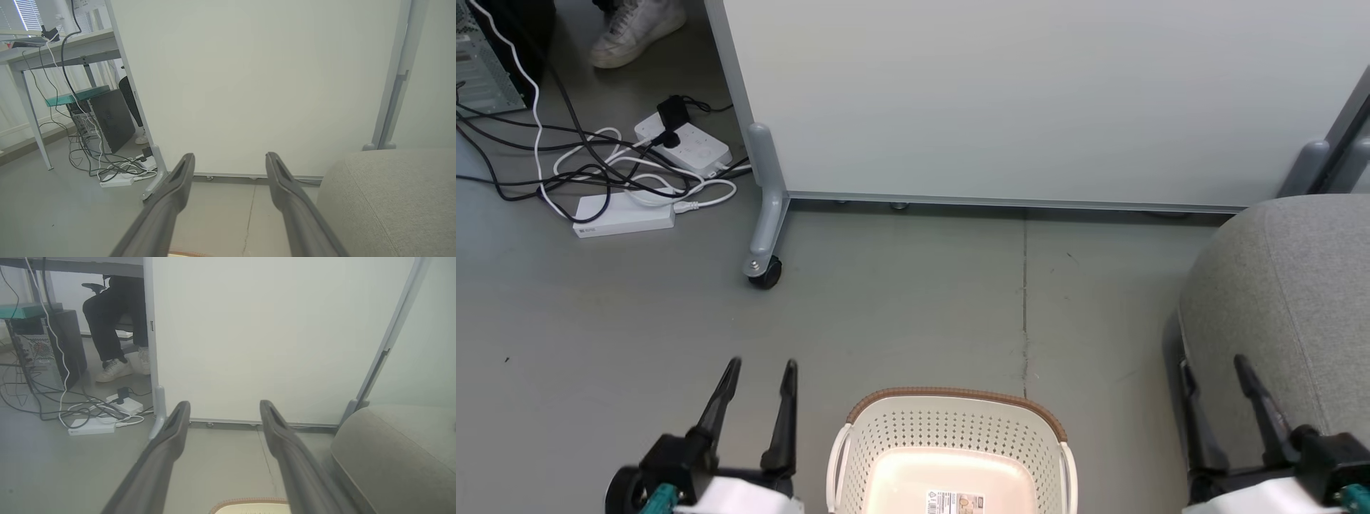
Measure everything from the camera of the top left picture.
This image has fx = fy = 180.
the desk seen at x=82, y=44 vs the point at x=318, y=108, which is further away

The desk seen at x=82, y=44.

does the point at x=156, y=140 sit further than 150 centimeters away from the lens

No.

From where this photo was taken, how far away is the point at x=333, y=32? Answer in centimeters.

50.9 centimeters.

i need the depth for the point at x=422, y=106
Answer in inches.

20.7 inches.

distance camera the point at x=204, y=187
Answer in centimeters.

83.9 centimeters.

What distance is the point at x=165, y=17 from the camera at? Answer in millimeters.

587 millimeters.

